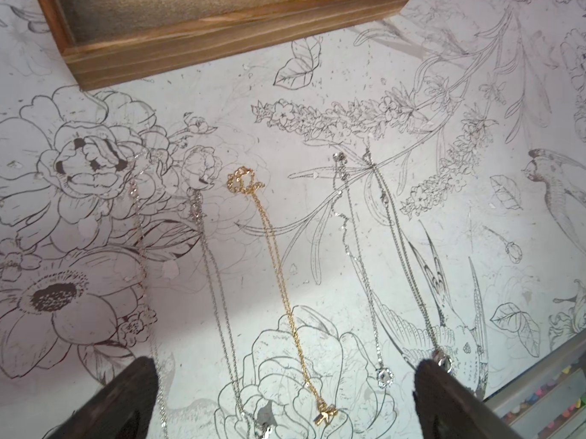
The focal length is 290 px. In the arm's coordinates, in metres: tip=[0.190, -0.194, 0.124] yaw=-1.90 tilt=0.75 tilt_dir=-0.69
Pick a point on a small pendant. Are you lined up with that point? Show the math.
Small pendant: pixel (385, 376)
Spot straight below the gripper: (236, 325)
Gap right in the picture ≈ 0.120 m
Gap up in the picture ≈ -0.041 m
Picture right, in the arm's axes = (cos(yaw), sin(yaw)) = (cos(-1.90), sin(-1.90)) = (-0.323, -0.946)
Picture up, in the arm's axes = (-sin(yaw), cos(yaw)) = (0.946, -0.323)
Move = gap right × picture right + gap up × picture up = 0.120 × (-0.323, -0.946) + (-0.041) × (0.946, -0.323) = (-0.078, -0.100) m
Goal = tip + move = (0.190, -0.194) + (-0.078, -0.100) = (0.112, -0.294) m
Distance to move = √((-0.078)² + (-0.100)²) = 0.127 m
Lined up (within 0.02 m)? 0.127 ≥ 0.02, so no
